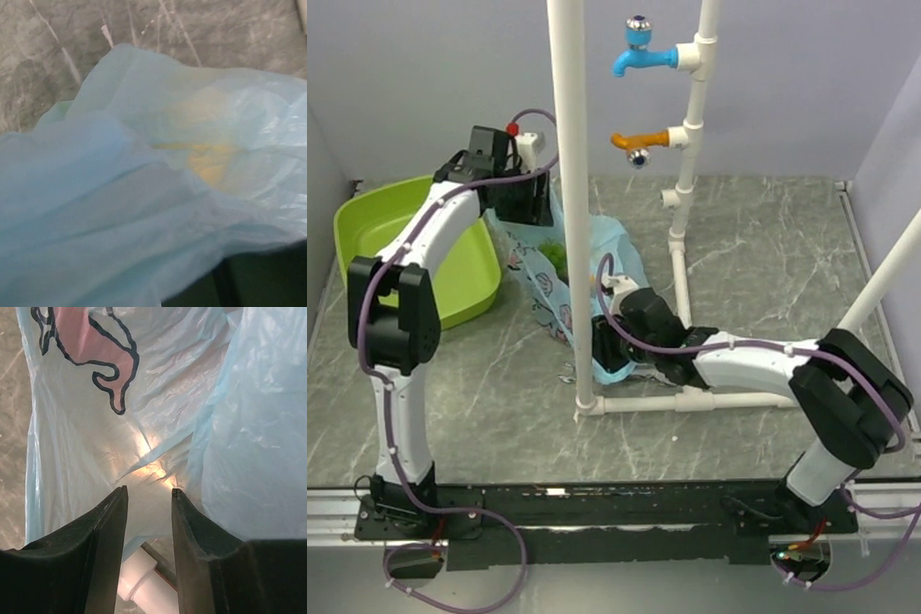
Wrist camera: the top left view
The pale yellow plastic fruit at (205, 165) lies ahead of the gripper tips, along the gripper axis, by 63 mm.
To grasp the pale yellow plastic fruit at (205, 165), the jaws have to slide right.
